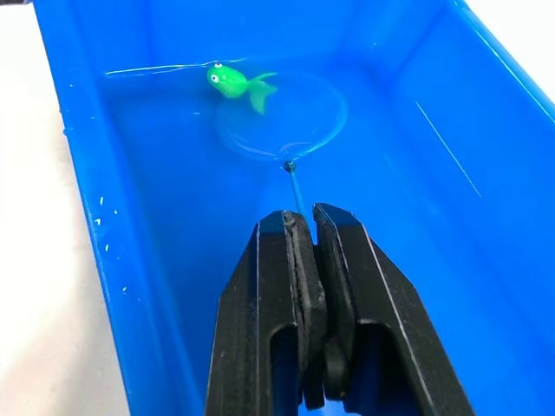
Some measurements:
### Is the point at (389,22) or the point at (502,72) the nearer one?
point at (502,72)

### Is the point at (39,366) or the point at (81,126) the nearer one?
point at (81,126)

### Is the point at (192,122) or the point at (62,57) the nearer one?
point at (62,57)

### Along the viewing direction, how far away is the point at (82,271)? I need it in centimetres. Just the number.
14.8

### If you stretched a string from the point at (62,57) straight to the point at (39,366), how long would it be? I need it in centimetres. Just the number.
11.2

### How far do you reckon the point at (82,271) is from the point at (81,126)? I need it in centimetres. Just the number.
7.6

